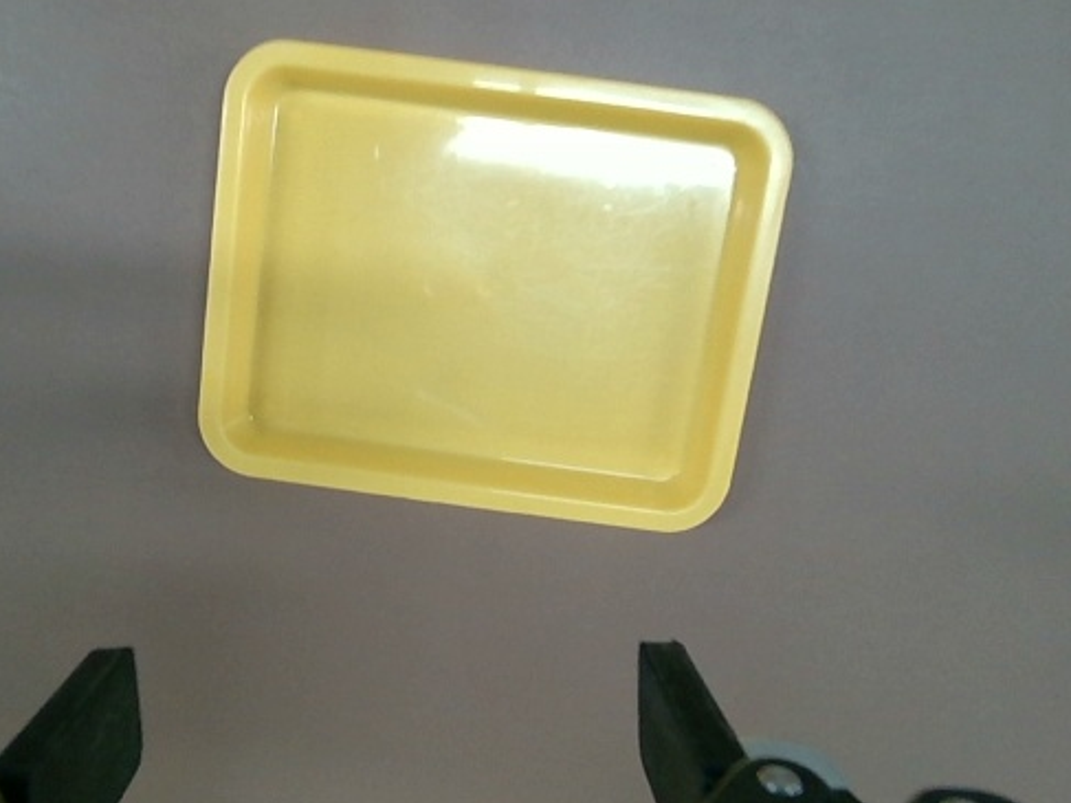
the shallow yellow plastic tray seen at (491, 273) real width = 329 millimeters
